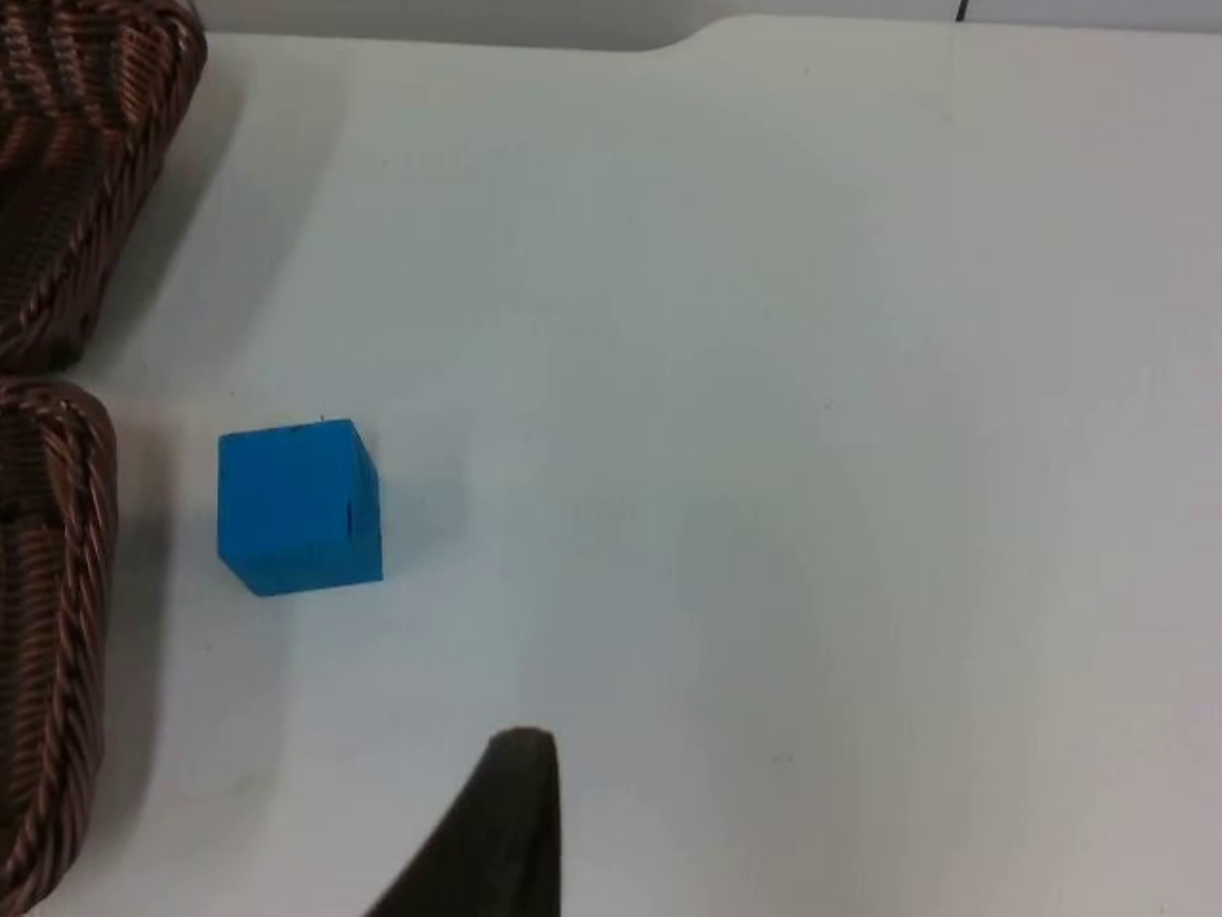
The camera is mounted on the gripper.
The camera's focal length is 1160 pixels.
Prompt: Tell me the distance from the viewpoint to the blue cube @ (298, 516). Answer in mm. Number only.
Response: 421

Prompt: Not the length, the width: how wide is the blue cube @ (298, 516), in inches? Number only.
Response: 2.4

